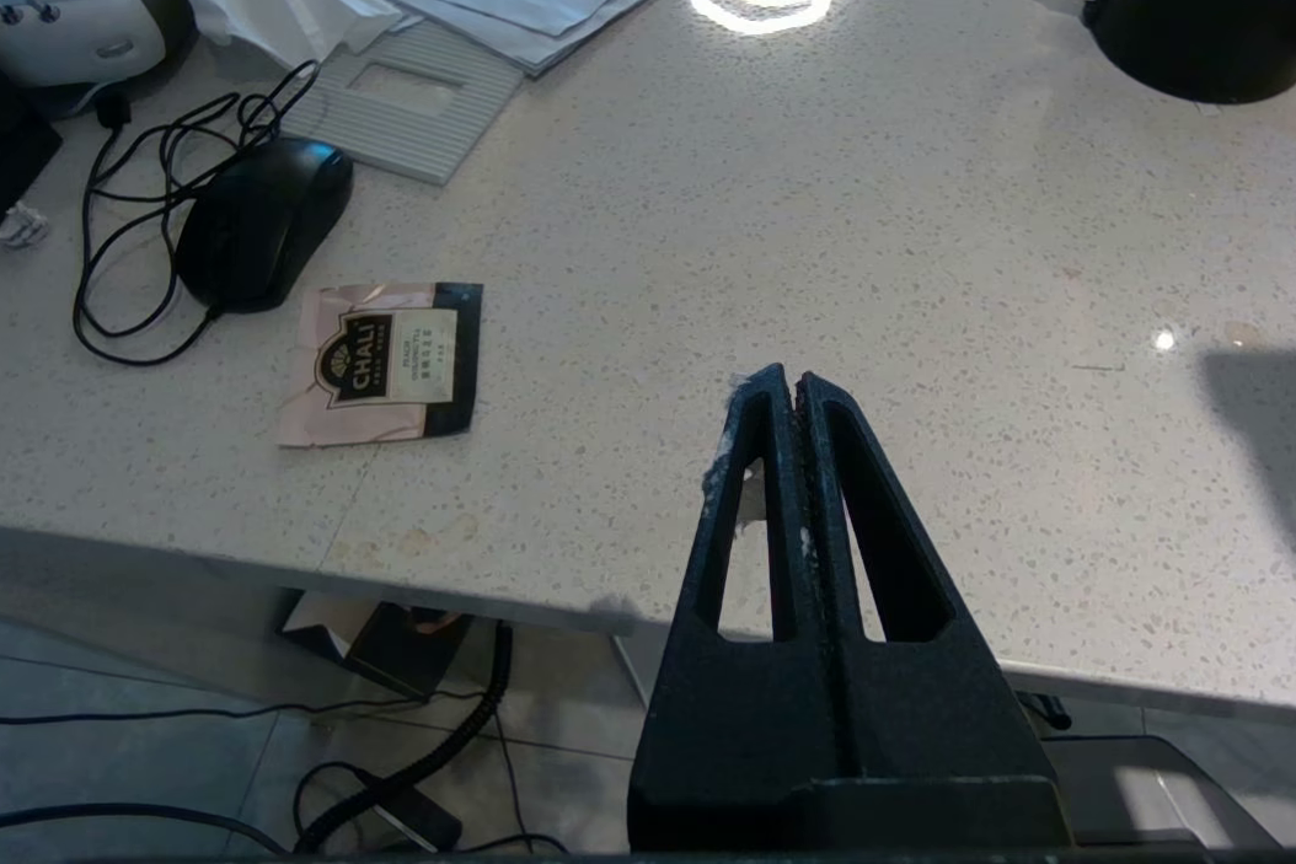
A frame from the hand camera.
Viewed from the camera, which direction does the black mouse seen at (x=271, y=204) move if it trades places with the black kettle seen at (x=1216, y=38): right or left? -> Right
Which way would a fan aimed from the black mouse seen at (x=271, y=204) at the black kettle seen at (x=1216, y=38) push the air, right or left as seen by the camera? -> Right
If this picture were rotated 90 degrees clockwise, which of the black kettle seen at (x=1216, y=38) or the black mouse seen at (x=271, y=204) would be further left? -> The black mouse
